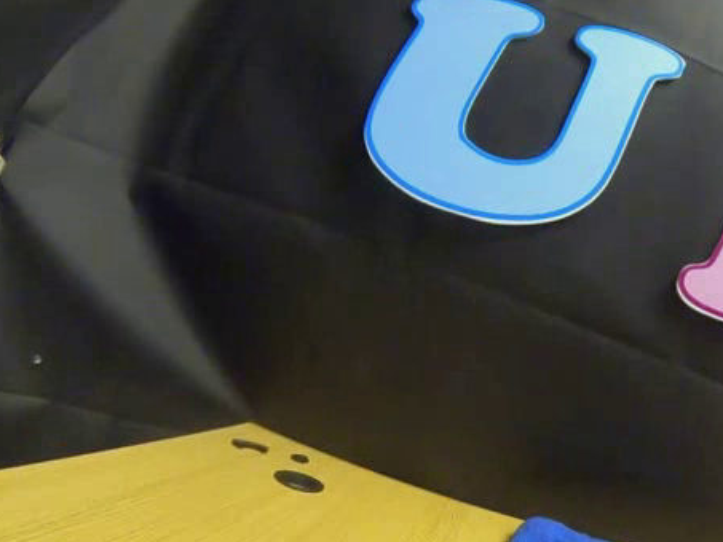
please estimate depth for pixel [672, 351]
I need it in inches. The camera is 18.1 inches from pixel [672, 351].
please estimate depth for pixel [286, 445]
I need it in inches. The camera is 23.6 inches from pixel [286, 445].
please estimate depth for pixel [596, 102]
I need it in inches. The camera is 20.3 inches from pixel [596, 102].
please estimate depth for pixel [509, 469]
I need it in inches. The camera is 20.1 inches from pixel [509, 469].
